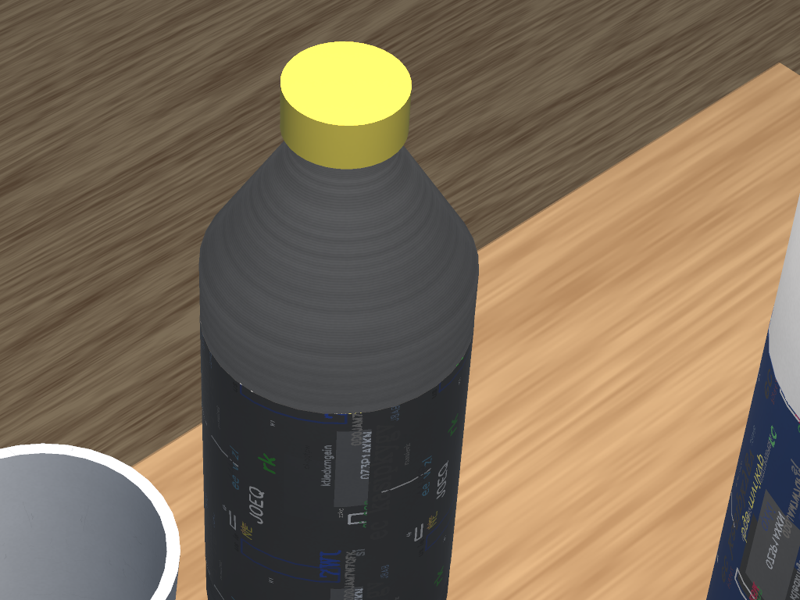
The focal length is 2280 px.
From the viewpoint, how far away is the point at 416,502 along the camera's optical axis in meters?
0.585

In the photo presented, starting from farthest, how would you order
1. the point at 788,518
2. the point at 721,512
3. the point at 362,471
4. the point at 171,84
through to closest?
the point at 171,84, the point at 721,512, the point at 362,471, the point at 788,518

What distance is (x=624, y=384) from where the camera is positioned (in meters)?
0.712

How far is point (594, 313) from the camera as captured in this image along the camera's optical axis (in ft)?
2.406

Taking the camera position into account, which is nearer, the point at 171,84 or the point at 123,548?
the point at 123,548

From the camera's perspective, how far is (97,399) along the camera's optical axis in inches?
66.11

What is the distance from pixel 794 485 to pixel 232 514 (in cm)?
15.9

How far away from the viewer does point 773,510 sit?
1.697 feet

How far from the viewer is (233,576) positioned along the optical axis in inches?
24.08

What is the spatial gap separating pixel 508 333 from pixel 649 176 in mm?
93

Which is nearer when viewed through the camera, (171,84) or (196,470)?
(196,470)

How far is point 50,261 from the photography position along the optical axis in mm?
1779

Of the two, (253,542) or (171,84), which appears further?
(171,84)

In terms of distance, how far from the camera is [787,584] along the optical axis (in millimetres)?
523

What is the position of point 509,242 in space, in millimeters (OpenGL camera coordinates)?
(36, 19, -755)

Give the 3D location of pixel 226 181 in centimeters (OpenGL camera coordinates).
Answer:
(-14.0, 9.6, -185.4)

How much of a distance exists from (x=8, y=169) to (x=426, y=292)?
135.5cm

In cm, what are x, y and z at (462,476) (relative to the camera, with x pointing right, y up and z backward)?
(1.9, -5.3, -68.2)

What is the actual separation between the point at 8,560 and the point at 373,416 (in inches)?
3.73

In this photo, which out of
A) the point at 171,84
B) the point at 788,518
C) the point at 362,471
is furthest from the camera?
the point at 171,84

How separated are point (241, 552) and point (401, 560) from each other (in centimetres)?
4.2

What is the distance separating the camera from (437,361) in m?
0.551

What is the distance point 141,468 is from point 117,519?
0.141m
